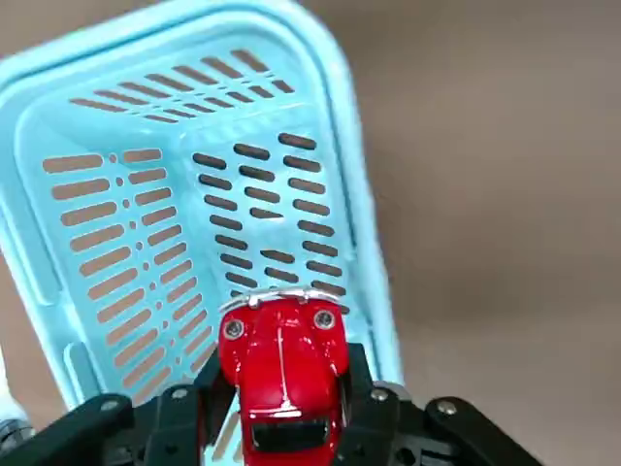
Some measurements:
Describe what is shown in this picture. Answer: A black gripper holds a shiny red toy car over a light blue basket with slotted holes, which sits on a plain brown surface.
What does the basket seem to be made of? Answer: The basket seems to be made of plastic.
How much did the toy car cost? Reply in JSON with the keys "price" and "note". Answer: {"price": null, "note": "The price can't be told from the photo."}
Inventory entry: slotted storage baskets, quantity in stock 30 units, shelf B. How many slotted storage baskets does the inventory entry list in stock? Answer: The entry lists 30 units in stock.
At what distance from the camera does the small rounded red toy car near column 284, row 374 appear? A rough figure will do. Answer: 5 inches
